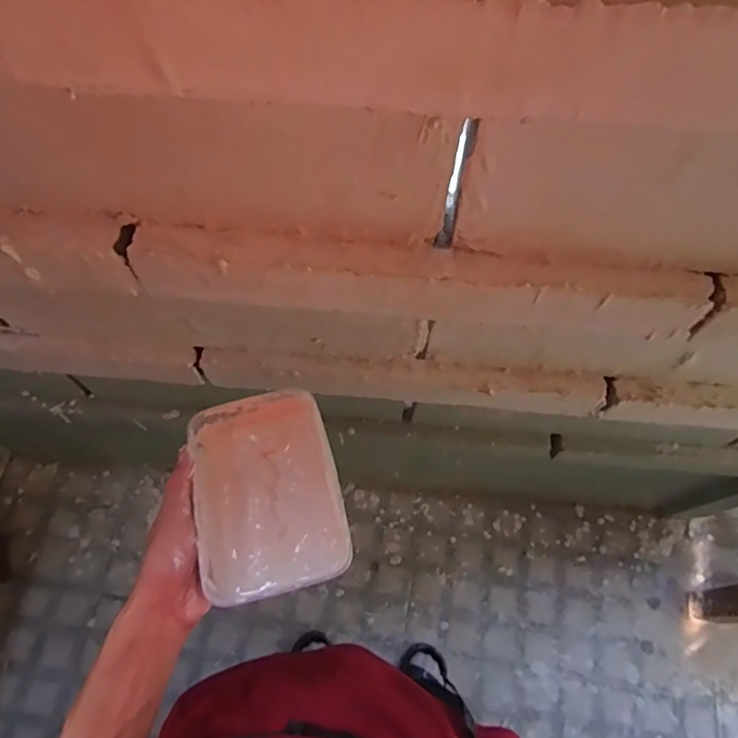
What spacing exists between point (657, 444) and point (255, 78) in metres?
1.010

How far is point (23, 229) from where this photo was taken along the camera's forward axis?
0.597 meters

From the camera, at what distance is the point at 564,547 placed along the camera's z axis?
156.0 cm

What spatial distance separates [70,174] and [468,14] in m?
0.415

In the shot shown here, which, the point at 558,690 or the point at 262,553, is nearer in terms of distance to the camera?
the point at 262,553

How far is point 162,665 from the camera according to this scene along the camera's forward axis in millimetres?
409

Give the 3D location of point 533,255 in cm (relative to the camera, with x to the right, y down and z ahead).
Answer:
(16.9, -11.7, 57.3)

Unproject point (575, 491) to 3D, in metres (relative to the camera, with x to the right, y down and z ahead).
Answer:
(0.591, 0.349, 1.596)

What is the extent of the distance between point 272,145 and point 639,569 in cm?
153.4

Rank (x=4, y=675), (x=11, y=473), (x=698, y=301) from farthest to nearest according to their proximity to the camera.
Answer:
(x=11, y=473) > (x=4, y=675) > (x=698, y=301)

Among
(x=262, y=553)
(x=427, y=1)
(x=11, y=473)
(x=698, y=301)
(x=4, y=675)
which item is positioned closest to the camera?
(x=427, y=1)

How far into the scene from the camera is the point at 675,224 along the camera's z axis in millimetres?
524

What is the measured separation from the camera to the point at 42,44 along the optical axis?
0.361m

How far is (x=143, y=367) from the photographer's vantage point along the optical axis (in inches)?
33.30

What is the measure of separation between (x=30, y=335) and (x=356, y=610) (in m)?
1.031

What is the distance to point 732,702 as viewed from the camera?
140.7 centimetres

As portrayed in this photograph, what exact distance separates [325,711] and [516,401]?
511mm

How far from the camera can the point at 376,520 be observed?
1548mm

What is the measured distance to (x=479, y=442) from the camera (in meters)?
1.122

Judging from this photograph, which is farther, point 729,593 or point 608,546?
point 608,546

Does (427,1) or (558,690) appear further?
(558,690)

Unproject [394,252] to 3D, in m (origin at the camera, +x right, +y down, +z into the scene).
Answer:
(0.026, -0.120, 0.577)

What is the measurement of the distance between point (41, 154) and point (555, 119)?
0.457m
